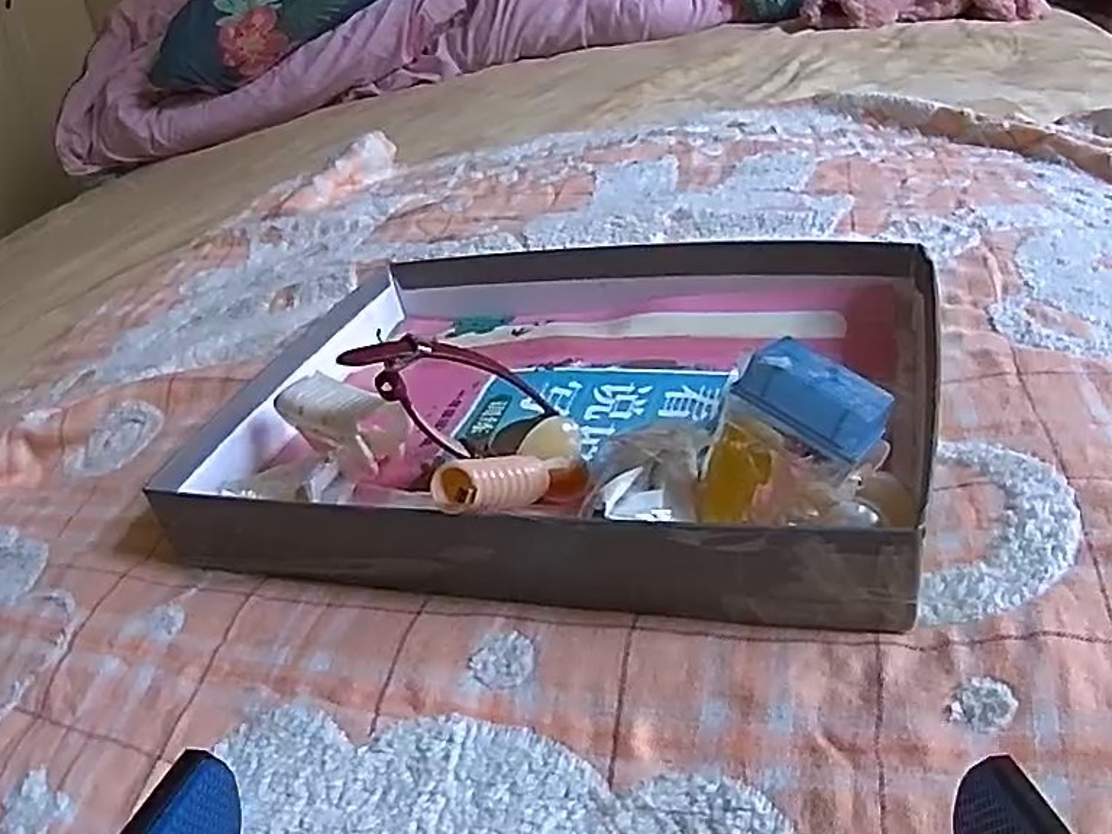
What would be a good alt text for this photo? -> A shallow open box of assorted small items resting on a peach and white patterned cloth on a bed.
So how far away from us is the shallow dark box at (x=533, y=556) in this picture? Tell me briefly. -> Around 285 millimetres.
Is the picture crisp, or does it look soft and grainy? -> It looks somewhat soft and smeary, with fine details lost.
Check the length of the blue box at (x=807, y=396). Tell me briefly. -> Roughly 47 millimetres.
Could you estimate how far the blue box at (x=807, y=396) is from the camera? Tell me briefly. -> About 255 millimetres from the camera.
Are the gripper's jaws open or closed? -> The gripper is open, with its two jaw tips well apart at the bottom corners of the photo.
